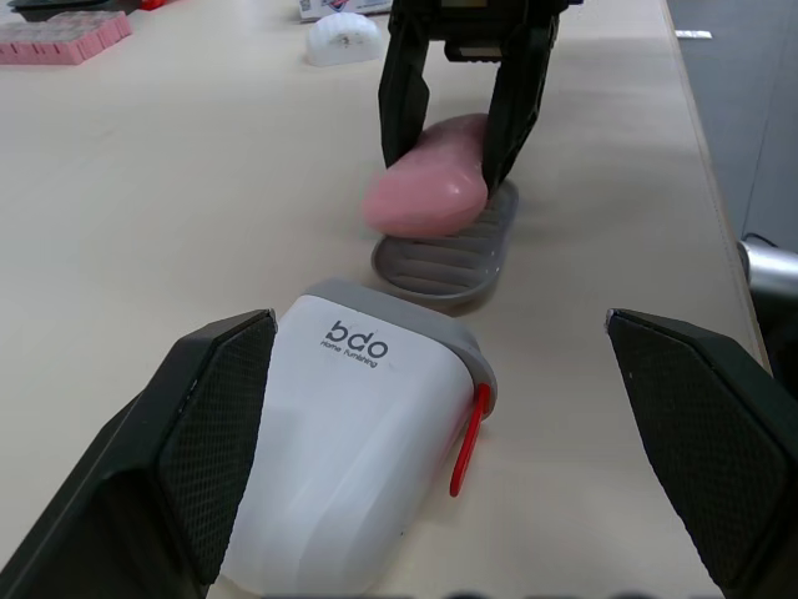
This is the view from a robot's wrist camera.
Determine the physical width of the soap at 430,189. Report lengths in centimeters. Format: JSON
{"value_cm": 3.6}

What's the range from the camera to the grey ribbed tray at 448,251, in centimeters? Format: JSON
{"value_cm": 20.1}

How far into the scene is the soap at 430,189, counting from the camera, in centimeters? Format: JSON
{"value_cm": 16.6}

